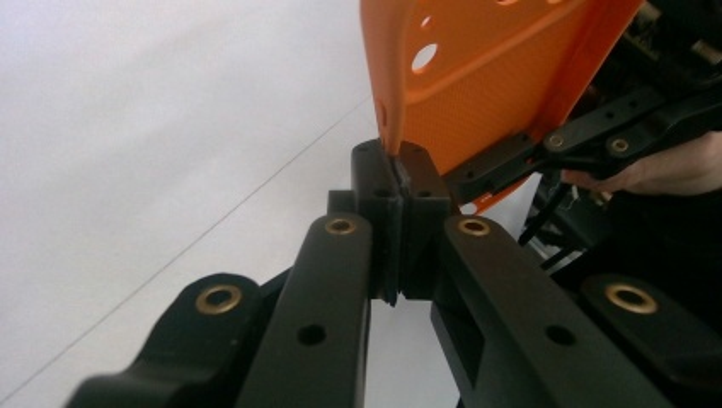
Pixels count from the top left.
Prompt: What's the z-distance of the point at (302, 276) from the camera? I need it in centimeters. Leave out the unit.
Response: 6.6

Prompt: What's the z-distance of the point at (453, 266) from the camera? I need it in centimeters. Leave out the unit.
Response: 7.4

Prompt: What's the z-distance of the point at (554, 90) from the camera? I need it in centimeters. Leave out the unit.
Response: 14.6

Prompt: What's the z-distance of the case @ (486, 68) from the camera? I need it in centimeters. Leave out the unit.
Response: 10.6

